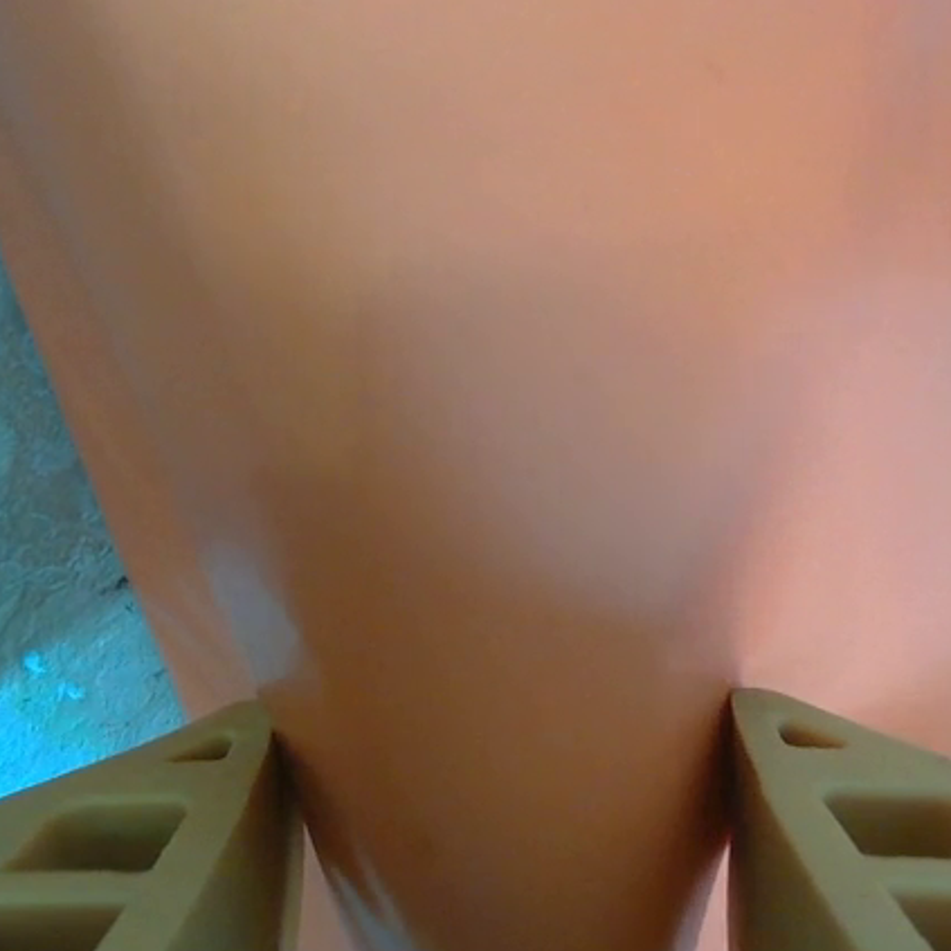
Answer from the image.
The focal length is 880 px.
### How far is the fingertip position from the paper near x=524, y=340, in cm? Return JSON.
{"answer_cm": 4.3}

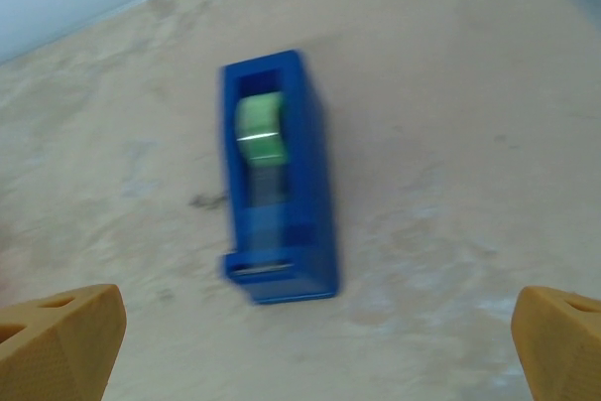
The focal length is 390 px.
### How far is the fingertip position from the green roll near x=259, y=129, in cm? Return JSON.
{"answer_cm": 14.3}

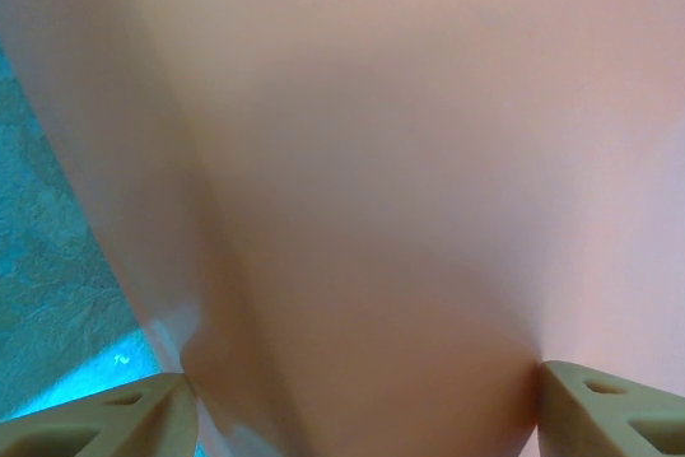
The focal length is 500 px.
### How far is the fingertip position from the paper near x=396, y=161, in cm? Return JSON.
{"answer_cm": 4.4}

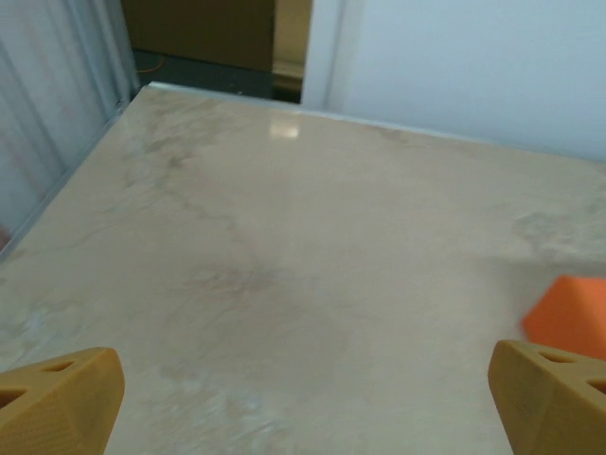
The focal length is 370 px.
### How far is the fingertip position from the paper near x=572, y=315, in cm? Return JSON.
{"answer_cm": 24.6}

